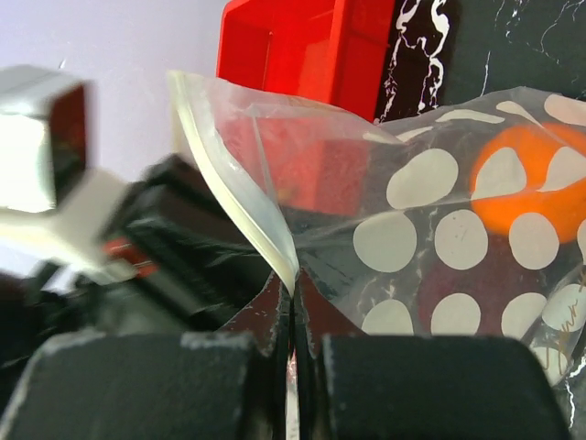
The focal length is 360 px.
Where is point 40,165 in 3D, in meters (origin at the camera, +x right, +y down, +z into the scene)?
(-0.082, -0.019, 0.114)

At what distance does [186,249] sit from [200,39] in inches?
22.75

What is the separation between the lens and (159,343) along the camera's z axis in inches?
1.33

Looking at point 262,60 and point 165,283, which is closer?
point 165,283

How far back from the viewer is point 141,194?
0.506 ft

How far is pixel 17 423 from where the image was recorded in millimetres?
29

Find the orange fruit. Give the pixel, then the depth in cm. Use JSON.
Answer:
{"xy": [522, 188], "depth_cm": 20.3}

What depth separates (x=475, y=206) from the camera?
198 mm

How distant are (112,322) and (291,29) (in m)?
0.477

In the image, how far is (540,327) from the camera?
0.709ft

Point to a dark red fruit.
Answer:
(481,280)

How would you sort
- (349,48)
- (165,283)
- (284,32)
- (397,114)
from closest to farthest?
1. (165,283)
2. (349,48)
3. (397,114)
4. (284,32)

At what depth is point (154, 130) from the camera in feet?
2.076

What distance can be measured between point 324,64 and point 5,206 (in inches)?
15.85

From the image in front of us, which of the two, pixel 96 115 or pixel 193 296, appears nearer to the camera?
pixel 193 296

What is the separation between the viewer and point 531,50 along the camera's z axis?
0.821 feet

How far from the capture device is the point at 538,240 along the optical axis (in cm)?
20.5

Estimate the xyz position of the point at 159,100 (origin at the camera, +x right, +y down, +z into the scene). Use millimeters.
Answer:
(-237, -214, 618)

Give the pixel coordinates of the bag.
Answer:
[403,137]

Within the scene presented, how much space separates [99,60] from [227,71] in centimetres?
20.8
